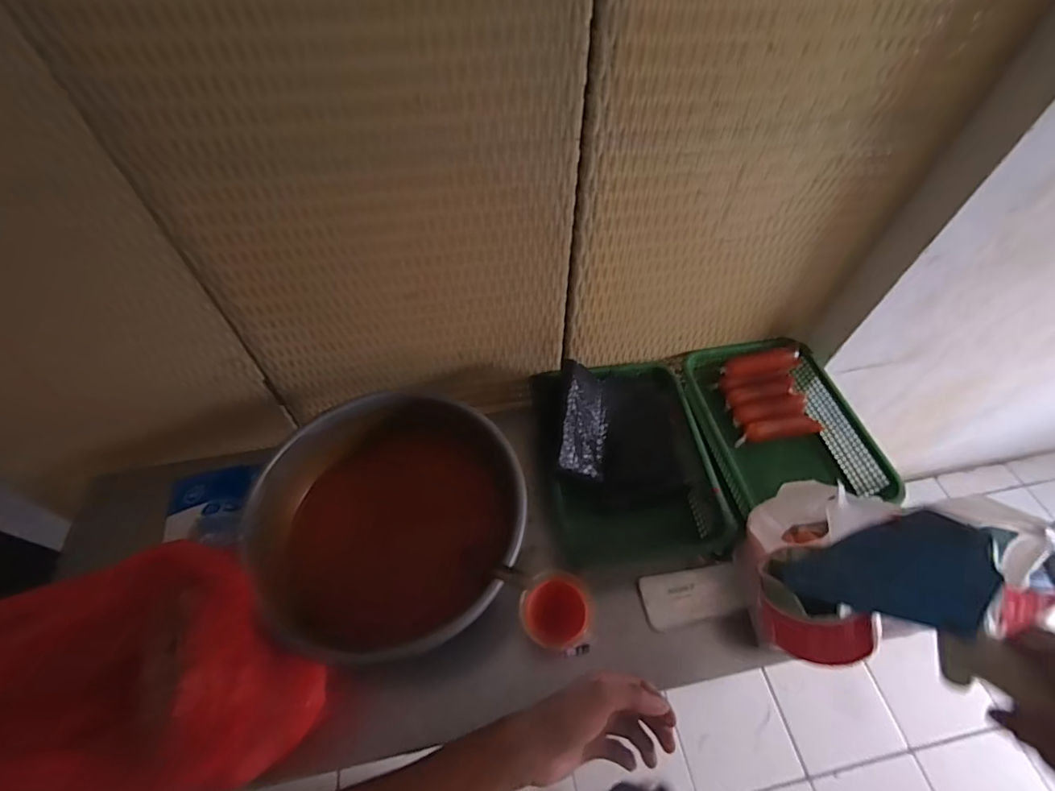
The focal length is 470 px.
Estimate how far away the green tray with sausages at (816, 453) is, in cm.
85.0
